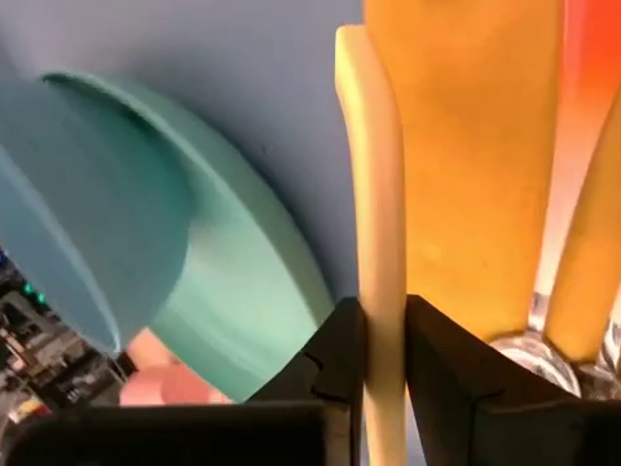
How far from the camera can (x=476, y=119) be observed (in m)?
0.121

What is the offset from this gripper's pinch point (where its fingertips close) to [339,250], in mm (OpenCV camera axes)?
(-3, -12, 93)

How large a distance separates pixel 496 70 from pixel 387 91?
52mm

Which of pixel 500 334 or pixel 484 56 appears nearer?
pixel 484 56

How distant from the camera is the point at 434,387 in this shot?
0.250 feet

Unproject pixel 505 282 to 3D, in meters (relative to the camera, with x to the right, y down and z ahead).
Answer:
(0.069, 0.018, 0.144)

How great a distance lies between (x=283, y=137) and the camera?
0.601 feet

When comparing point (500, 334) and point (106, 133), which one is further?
point (106, 133)

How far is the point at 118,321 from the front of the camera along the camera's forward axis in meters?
0.194

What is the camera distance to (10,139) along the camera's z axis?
167mm

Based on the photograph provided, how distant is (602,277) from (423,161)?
0.218ft

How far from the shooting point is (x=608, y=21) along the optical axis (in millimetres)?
90

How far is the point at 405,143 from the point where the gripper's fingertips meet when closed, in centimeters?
6.3

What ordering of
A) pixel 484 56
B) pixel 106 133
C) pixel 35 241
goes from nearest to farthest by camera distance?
pixel 484 56 → pixel 106 133 → pixel 35 241

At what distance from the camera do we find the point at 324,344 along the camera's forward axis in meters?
0.077

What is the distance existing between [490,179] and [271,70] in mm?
94

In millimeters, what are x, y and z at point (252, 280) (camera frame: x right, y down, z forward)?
(-35, 30, 265)

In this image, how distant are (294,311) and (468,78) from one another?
17.9 cm

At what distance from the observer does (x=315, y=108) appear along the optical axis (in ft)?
0.534

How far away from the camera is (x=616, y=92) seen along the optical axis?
3.75 inches

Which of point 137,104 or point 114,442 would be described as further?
point 137,104

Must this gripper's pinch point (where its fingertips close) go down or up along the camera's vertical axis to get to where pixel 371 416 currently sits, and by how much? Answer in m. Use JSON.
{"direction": "down", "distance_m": 0.023}

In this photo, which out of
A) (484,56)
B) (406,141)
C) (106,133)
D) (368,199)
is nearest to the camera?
(368,199)

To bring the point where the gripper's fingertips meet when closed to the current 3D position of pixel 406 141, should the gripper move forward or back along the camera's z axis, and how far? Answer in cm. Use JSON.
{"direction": "forward", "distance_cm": 3.3}

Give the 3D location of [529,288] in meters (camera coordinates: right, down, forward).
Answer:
(0.076, 0.019, 0.139)

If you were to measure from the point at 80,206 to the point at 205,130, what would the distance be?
0.060m
